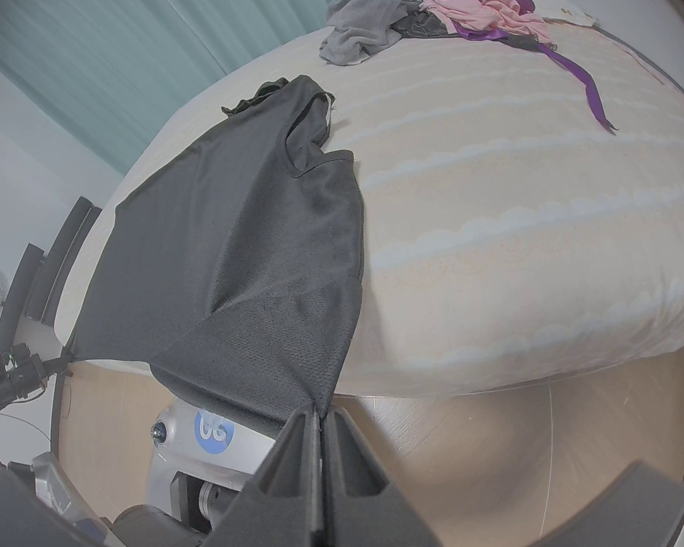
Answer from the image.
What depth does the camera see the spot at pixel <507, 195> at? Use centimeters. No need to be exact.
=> The camera is 14 cm from the spot at pixel <507, 195>.
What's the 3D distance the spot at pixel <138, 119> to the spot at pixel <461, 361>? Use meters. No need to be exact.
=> Best guess: 2.51 m.
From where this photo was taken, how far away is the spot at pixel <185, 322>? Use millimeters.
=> Around 183 mm.
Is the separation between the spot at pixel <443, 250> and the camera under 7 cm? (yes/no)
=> no
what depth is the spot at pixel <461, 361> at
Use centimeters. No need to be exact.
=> Roughly 13 cm from the viewpoint.
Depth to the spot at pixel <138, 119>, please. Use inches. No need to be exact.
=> The camera is 50 in from the spot at pixel <138, 119>.
